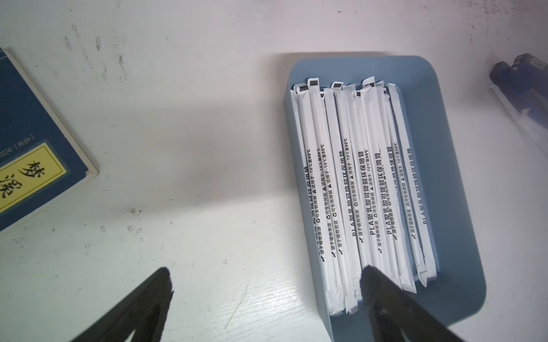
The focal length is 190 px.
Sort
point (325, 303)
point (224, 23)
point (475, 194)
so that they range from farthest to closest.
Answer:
1. point (475, 194)
2. point (224, 23)
3. point (325, 303)

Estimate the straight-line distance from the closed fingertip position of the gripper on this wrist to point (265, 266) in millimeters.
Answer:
114

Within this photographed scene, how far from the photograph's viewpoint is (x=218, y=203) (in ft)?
0.647

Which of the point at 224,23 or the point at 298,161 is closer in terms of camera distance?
the point at 298,161

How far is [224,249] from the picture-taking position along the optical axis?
19.4 centimetres

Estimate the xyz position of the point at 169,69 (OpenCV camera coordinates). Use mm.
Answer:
(-107, -98, 203)

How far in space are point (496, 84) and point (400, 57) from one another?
9.05 inches

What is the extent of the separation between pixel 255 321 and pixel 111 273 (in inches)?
5.52

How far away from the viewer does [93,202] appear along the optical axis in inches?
6.86

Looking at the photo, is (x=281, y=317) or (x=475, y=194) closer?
(x=281, y=317)

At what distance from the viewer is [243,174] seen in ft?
0.676

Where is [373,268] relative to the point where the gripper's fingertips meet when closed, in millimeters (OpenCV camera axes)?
(49, -5, -3)

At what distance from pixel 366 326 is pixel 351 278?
41 mm

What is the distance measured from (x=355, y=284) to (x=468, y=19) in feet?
1.408

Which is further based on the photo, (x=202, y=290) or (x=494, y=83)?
(x=494, y=83)

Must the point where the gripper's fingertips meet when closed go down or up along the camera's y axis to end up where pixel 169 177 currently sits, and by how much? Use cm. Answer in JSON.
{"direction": "up", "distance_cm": 4.3}

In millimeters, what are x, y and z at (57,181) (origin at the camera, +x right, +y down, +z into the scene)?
(-181, 10, 161)

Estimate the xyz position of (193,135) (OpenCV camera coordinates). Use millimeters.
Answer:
(-81, -32, 200)

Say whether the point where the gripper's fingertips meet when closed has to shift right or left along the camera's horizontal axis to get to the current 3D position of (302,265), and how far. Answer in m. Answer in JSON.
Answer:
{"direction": "right", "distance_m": 0.034}

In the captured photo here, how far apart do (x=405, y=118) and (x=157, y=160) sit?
30.7 centimetres

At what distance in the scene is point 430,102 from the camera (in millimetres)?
235

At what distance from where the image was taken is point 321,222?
0.211 m

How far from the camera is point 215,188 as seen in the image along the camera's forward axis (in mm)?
198

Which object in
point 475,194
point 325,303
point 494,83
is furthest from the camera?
point 494,83

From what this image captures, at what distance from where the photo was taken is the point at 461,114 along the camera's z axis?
0.284 metres

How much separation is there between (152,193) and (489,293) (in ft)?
1.427

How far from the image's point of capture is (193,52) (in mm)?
210
